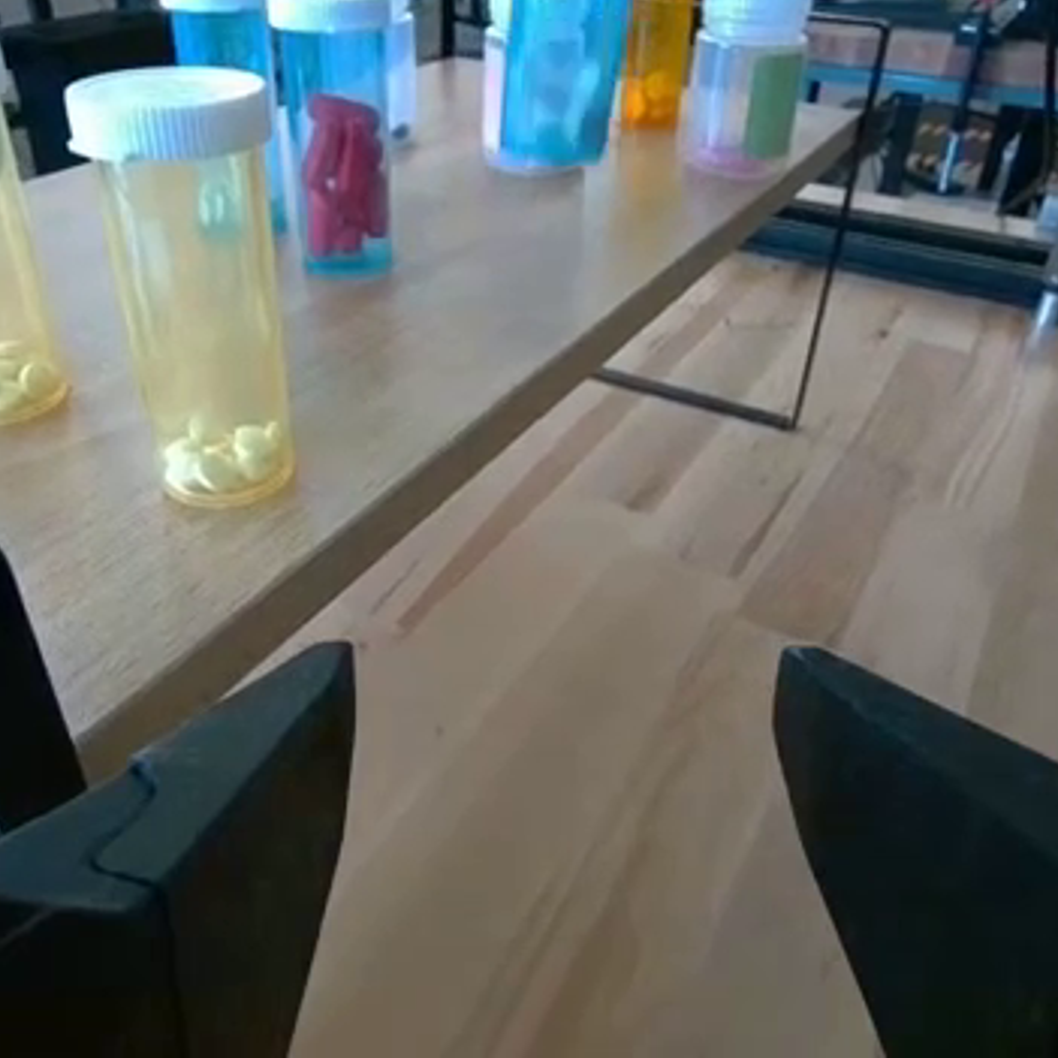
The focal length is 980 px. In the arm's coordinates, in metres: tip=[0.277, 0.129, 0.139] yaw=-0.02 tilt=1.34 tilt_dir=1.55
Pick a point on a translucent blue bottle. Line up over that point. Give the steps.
Translucent blue bottle: at (203, 43)
Spot straight below the gripper: below the picture
Offset right in the picture ≈ -0.082 m
Offset up in the picture ≈ 0.176 m
Picture right, in the arm's axes = (cos(yaw), sin(yaw)) = (cos(-0.02), sin(-0.02)) = (1.000, -0.020)
Picture up, in the arm's axes = (-sin(yaw), cos(yaw)) = (0.020, 1.000)
Move = offset right × picture right + offset up × picture up = -0.082 × (1.000, -0.020) + 0.176 × (0.020, 1.000) = (-0.078, 0.178) m
New position = tip + move = (0.277, 0.129) + (-0.078, 0.178) = (0.199, 0.307) m
Distance to move = √((-0.078)² + 0.178²) = 0.194 m
Lined up already (within 0.02 m)? 0.194 ≥ 0.02, so no
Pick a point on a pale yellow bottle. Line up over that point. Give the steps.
Pale yellow bottle: at (170, 122)
Spot straight below the gripper: below the picture
Offset right in the picture ≈ -0.051 m
Offset up in the picture ≈ 0.048 m
Picture right, in the arm's axes = (cos(yaw), sin(yaw)) = (cos(-0.02), sin(-0.02)) = (1.000, -0.020)
Picture up, in the arm's axes = (-sin(yaw), cos(yaw)) = (0.020, 1.000)
Move = offset right × picture right + offset up × picture up = -0.051 × (1.000, -0.020) + 0.048 × (0.020, 1.000) = (-0.050, 0.049) m
New position = tip + move = (0.277, 0.129) + (-0.050, 0.049) = (0.227, 0.178) m
Distance to move = √((-0.050)² + 0.049²) = 0.070 m
Lined up already (within 0.02 m)? 0.070 ≥ 0.02, so no
